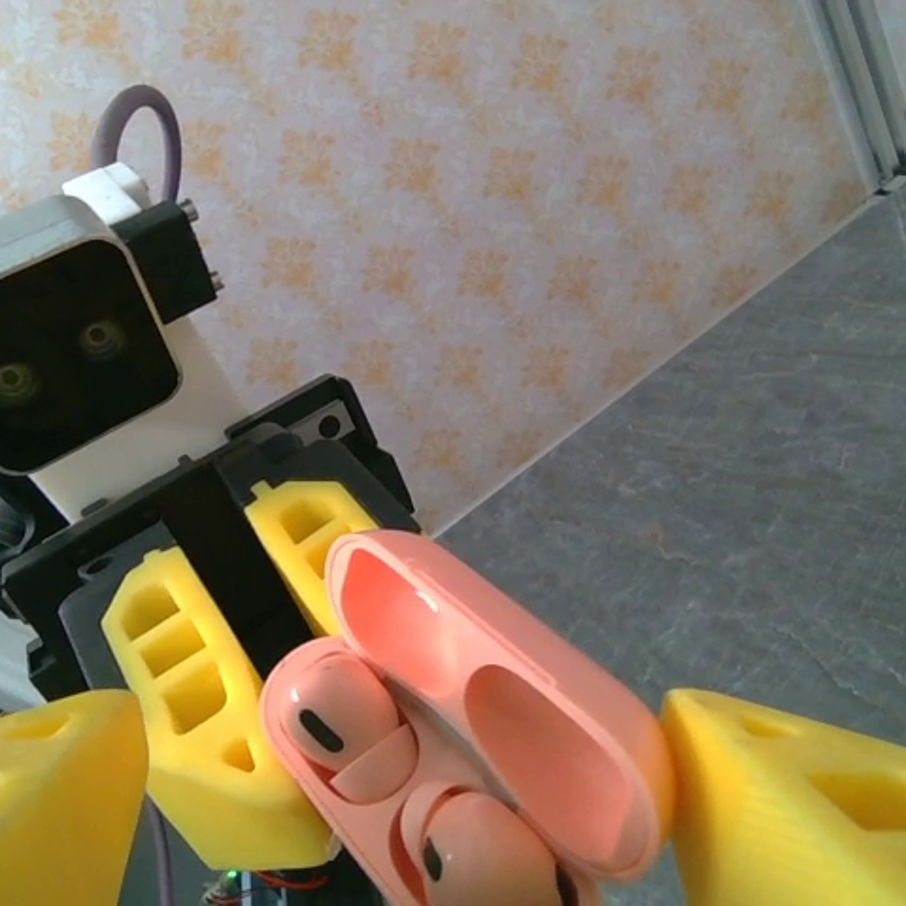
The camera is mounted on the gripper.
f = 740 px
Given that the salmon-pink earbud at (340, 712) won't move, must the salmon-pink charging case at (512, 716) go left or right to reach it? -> left
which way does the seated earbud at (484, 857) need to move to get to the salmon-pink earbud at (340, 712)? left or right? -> left
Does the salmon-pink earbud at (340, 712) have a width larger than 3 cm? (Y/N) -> N
